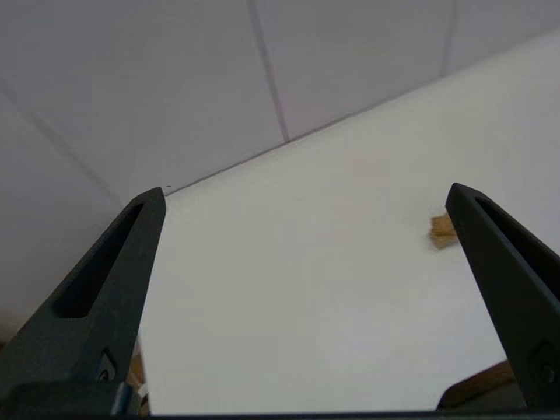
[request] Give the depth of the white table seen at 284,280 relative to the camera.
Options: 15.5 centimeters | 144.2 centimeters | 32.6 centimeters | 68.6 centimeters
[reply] 68.6 centimeters
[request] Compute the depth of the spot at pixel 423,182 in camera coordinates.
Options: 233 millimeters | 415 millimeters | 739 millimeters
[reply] 739 millimeters
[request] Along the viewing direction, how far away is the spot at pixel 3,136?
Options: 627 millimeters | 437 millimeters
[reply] 627 millimeters
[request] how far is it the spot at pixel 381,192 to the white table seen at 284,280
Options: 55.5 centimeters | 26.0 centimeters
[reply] 26.0 centimeters
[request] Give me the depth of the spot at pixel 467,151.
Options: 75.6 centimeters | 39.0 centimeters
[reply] 75.6 centimeters
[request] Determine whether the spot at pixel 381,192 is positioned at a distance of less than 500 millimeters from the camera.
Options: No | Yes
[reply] No
